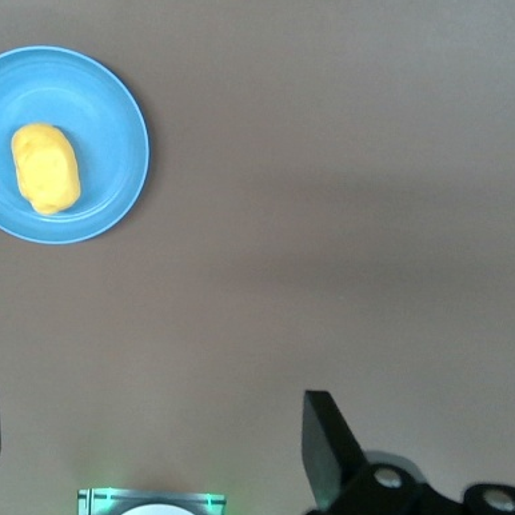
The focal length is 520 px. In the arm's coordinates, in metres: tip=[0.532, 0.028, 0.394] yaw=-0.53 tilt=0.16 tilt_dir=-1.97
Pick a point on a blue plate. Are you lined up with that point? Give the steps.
Blue plate: at (40, 84)
Going straight down, the gripper lands at: (167, 167)
Error right in the image ≈ -0.123 m
Error up in the image ≈ 0.087 m
Image right, in the arm's axes = (cos(yaw), sin(yaw)) = (cos(-0.53), sin(-0.53)) = (0.863, -0.506)
Image up, in the arm's axes = (-sin(yaw), cos(yaw)) = (0.506, 0.863)
Move = error right × image right + error up × image up = -0.123 × (0.863, -0.506) + 0.087 × (0.506, 0.863) = (-0.062, 0.137) m
Target = tip + move = (0.532, 0.028) + (-0.062, 0.137) = (0.470, 0.165) m
Length of the move = √((-0.062)² + 0.137²) = 0.150 m
Lined up (within 0.02 m)? 0.150 ≥ 0.02, so no
